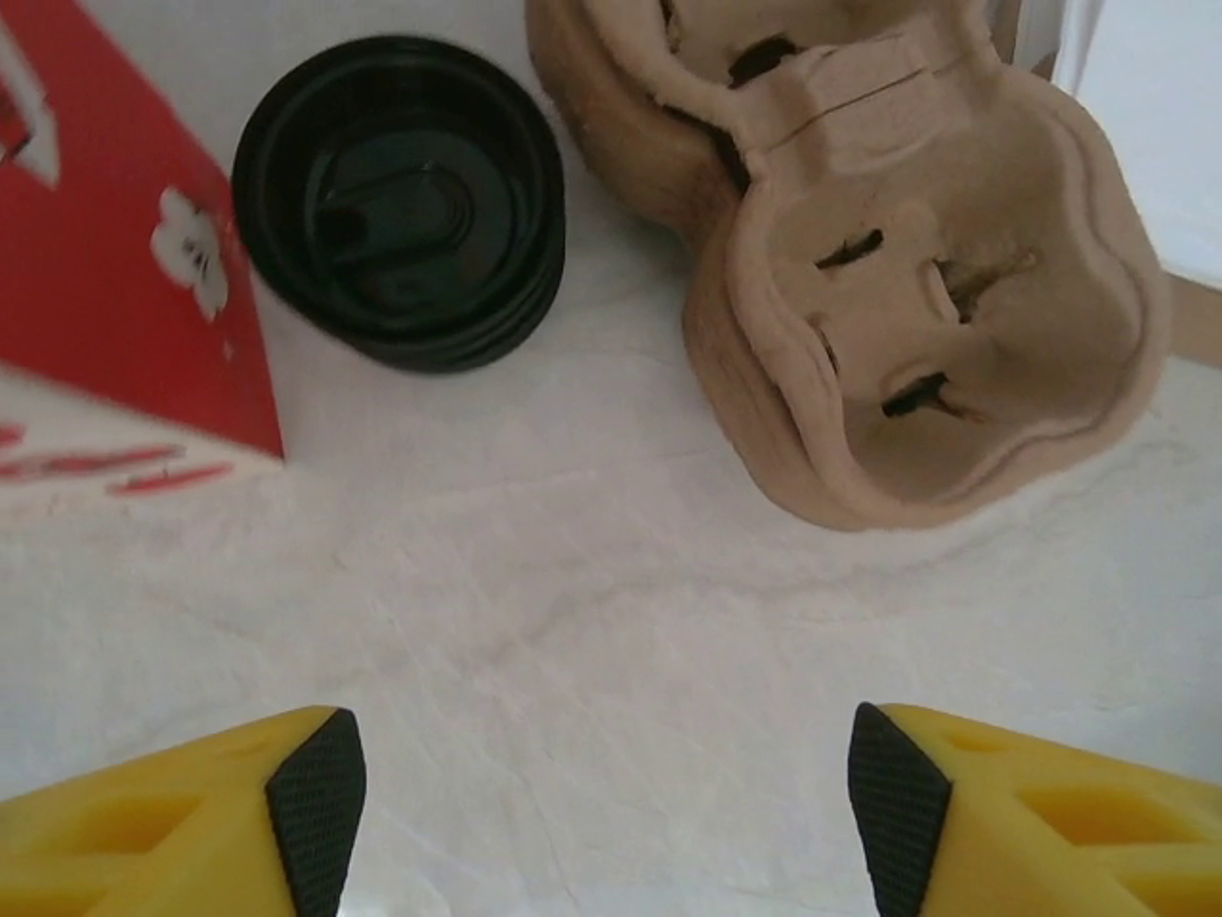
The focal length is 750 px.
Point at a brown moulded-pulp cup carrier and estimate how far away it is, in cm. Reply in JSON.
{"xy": [927, 316], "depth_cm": 22.7}
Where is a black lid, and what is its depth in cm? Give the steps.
Position in the image: (401, 180)
Opposite edges: (235, 203), (562, 203)
Apparent size = 562 - 235 = 327 px
Physical size ~ 9.0 cm
Distance = focal length * physical size / apparent size = 750 * 9.0 / 327 = 20.6 cm
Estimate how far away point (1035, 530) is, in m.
0.28
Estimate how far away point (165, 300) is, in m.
0.19
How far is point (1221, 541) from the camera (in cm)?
28.5
